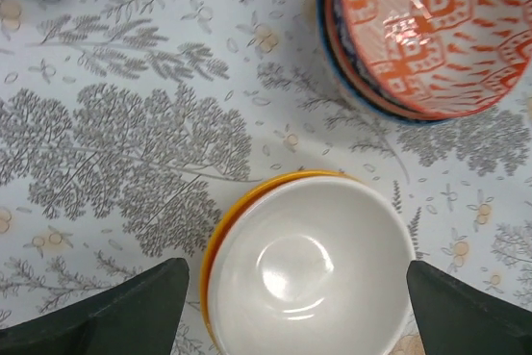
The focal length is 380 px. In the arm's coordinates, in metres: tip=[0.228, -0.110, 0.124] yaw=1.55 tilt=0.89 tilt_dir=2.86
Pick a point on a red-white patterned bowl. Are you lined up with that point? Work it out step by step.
Red-white patterned bowl: pixel (447, 51)
Where the gripper would land if it went straight down: (257, 249)
Error right in the image ~ 0.111 m
Error up in the image ~ 0.119 m
Image right, in the arm's axes = (cos(yaw), sin(yaw)) = (cos(1.55), sin(1.55)) = (0.021, 1.000)
Image up, in the arm's axes = (-sin(yaw), cos(yaw)) = (-1.000, 0.021)
Move = error right * image right + error up * image up = 0.111 * (0.021, 1.000) + 0.119 * (-1.000, 0.021) = (-0.117, 0.113) m
New position = tip + move = (0.228, -0.110) + (-0.117, 0.113) = (0.111, 0.003) m
Distance to move = sqrt((-0.117)**2 + 0.113**2) = 0.163 m
Lined up (within 0.02 m)? 0.163 >= 0.02, so no
